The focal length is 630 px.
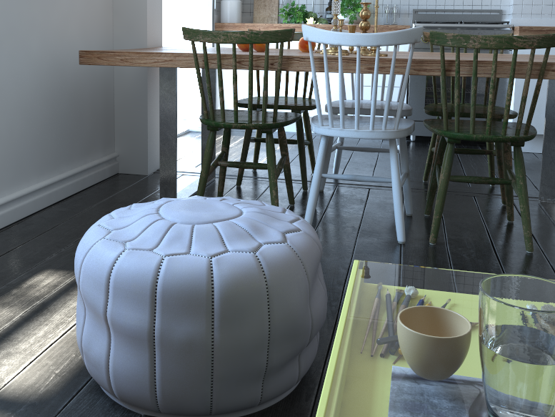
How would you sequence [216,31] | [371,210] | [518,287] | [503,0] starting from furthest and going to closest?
1. [503,0]
2. [371,210]
3. [216,31]
4. [518,287]

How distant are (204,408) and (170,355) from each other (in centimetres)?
14

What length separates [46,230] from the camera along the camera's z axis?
8.37ft

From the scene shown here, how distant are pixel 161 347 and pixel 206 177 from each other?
143cm

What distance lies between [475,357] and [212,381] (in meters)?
8.43

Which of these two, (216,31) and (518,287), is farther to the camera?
(216,31)

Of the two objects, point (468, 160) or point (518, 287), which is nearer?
point (518, 287)

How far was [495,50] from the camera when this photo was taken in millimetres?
2232

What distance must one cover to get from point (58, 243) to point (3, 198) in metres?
0.36

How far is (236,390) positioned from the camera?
135 cm

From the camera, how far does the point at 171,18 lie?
13683 mm

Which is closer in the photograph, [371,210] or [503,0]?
[371,210]

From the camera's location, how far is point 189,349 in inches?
50.9

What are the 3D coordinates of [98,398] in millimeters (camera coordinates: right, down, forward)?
(-398, 415, 1455)

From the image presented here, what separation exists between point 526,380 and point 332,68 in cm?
191

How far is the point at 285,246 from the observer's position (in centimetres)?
140

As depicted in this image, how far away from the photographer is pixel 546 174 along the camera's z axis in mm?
3107

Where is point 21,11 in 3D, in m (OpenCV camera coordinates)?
(-1.08, -0.82, 2.52)

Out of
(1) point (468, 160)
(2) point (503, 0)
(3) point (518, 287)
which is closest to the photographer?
(3) point (518, 287)

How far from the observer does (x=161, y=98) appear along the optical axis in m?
2.77

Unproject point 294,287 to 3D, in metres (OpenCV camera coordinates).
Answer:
(0.04, 0.16, 1.36)

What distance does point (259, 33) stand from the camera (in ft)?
7.78

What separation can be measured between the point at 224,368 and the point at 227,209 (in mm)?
393
